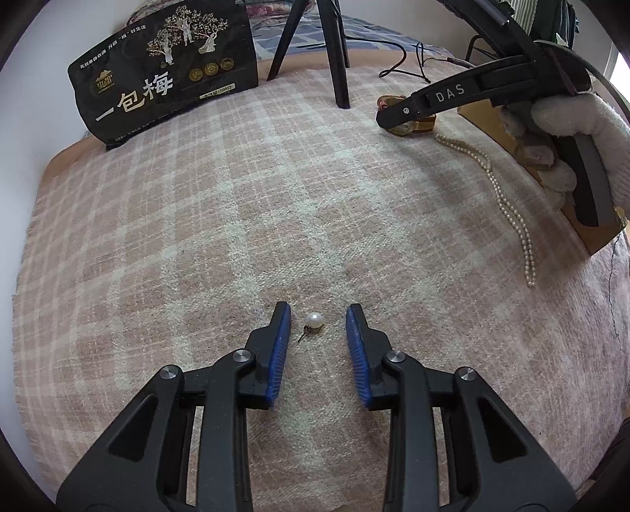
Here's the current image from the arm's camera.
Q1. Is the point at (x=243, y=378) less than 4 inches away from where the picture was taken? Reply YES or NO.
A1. YES

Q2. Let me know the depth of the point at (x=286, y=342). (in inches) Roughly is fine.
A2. Around 4 inches.

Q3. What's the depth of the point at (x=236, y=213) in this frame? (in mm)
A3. 156 millimetres from the camera.

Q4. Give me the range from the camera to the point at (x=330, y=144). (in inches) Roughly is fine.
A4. Looks like 8 inches.

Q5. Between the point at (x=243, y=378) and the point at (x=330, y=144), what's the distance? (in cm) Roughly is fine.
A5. I'd say 18 centimetres.

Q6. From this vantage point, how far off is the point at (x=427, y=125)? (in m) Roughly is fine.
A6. The depth is 0.20 metres.

